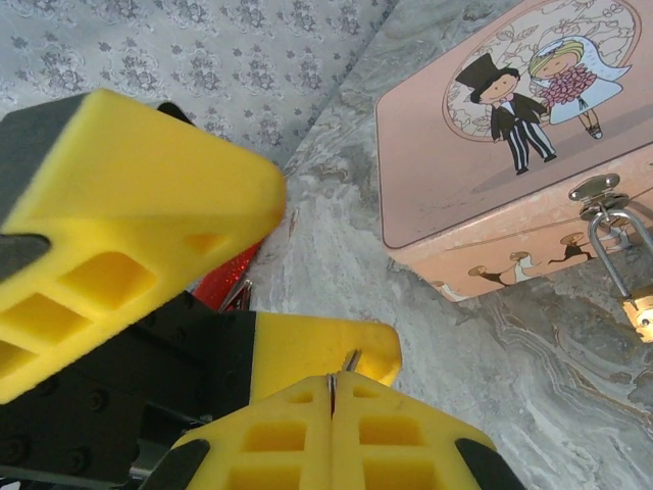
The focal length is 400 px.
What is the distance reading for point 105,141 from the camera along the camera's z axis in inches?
2.52

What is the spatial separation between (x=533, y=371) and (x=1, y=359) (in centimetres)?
26.3

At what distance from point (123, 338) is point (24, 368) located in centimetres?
6.2

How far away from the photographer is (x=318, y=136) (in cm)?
59.0

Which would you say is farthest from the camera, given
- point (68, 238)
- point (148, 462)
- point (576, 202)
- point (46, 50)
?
point (46, 50)

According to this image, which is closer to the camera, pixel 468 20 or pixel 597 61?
pixel 597 61

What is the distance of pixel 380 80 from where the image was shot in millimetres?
551

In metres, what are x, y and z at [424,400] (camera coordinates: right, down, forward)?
(0.069, 0.111, 0.284)

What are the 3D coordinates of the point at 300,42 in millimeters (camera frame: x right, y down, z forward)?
(-43, -321, 627)

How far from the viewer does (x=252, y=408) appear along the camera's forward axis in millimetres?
75

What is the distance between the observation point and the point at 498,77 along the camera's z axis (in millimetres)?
270

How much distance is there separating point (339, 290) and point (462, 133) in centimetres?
19.6

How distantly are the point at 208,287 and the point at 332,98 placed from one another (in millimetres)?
388

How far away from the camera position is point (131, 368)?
0.125 m

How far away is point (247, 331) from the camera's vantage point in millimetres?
157

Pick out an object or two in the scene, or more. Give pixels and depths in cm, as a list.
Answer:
- hasp (597,188): 19.9 cm
- pink tin (490,153): 24.3 cm

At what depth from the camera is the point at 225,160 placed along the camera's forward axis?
6.9 centimetres

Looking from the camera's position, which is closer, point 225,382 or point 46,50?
point 225,382
